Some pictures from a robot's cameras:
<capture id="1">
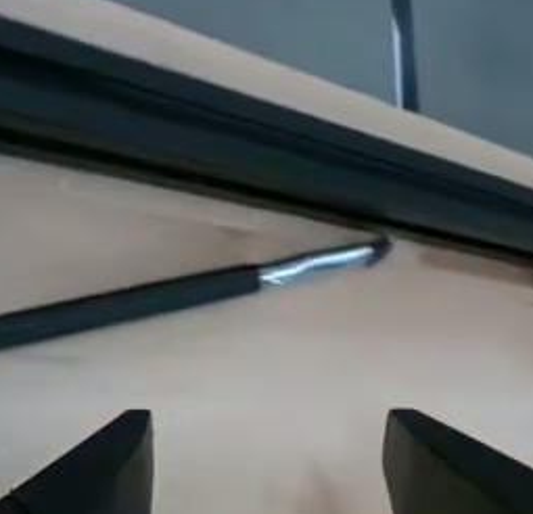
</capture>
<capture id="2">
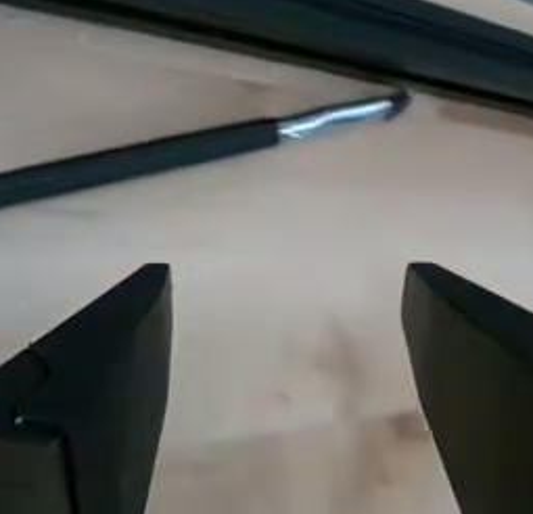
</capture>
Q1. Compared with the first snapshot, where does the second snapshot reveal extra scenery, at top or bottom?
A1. bottom

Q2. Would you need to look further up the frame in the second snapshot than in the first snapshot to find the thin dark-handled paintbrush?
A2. yes

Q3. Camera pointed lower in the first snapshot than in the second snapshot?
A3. no

